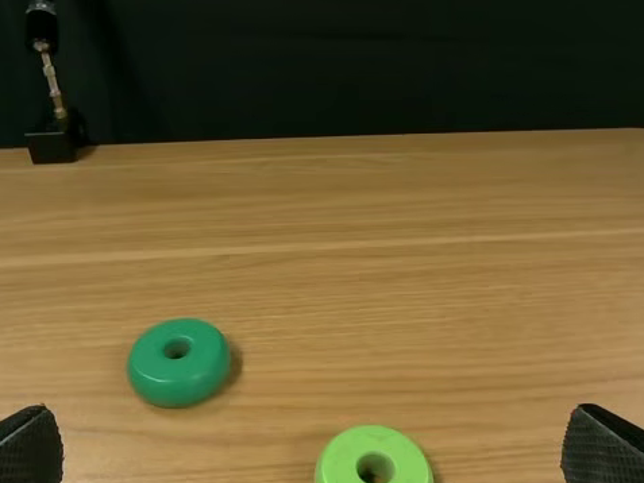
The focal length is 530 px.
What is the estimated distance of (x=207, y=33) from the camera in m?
0.637

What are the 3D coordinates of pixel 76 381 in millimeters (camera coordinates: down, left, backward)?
(82, 145, -302)

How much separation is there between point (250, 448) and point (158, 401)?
0.187ft

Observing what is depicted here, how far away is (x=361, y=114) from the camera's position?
2.273 ft

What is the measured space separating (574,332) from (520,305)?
0.124 feet

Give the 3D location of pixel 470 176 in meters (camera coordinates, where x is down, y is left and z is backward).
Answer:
(-0.066, -0.148, -0.530)

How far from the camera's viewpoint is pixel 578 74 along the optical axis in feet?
2.202

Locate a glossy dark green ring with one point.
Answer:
(177, 385)

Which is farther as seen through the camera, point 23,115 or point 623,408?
point 23,115

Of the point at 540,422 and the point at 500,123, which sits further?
the point at 500,123

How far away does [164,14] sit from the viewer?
0.625 meters

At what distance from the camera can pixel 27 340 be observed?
12.98 inches

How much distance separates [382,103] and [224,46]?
0.212 metres

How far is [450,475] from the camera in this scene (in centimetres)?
25.4

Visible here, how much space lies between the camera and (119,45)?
2.104ft

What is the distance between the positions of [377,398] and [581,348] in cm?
13.6

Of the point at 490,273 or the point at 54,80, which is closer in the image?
the point at 490,273

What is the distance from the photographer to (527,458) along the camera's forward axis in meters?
0.263
